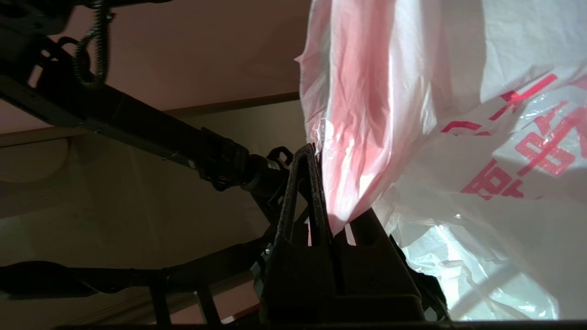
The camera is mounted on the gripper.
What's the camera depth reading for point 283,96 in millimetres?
The depth is 805mm.
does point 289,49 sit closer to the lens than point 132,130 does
no
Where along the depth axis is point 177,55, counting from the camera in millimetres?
It's roughly 617mm from the lens.
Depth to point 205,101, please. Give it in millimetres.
701mm from the camera.
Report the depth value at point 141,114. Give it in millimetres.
About 457mm.
